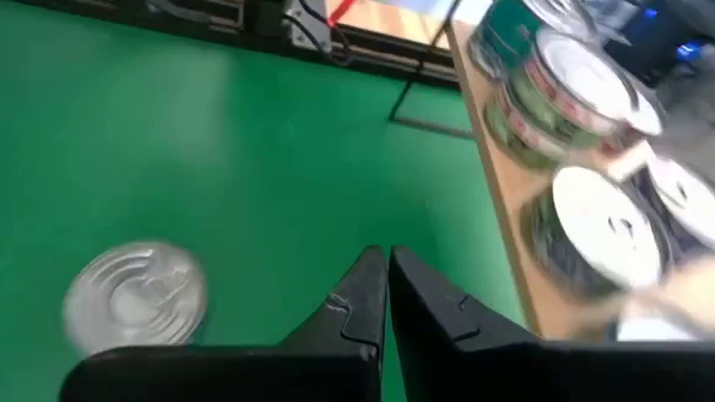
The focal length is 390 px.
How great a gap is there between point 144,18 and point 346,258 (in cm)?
35.1

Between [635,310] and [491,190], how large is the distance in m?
0.11

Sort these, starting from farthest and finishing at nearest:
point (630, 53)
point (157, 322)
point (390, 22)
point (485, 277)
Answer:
1. point (630, 53)
2. point (390, 22)
3. point (485, 277)
4. point (157, 322)

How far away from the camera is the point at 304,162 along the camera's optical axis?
16.22 inches

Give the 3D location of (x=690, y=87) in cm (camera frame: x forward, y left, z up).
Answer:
(256.0, -220.7, 75.5)

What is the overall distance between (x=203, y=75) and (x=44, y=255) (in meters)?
0.24

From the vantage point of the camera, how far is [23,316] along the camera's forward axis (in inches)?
10.39

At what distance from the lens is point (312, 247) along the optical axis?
0.36m

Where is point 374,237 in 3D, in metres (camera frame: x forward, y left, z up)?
(0.391, -0.017, -0.036)

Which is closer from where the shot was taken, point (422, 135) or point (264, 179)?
point (264, 179)

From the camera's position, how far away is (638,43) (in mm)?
2664

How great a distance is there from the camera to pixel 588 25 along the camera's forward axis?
1.014 ft

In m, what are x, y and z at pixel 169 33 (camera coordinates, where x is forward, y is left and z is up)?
(0.447, 0.217, 0.194)

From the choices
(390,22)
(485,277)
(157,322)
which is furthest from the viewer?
(390,22)

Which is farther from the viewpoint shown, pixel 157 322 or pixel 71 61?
pixel 71 61

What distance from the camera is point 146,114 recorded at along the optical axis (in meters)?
0.38

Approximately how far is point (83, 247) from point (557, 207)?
33.7 centimetres

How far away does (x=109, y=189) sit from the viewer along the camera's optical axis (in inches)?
13.00

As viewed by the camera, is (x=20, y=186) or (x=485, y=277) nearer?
(x=20, y=186)

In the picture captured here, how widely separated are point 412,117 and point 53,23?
409 millimetres

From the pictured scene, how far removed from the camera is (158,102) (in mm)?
392

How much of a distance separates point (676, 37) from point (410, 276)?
3.33 metres

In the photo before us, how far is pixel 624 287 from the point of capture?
0.700ft
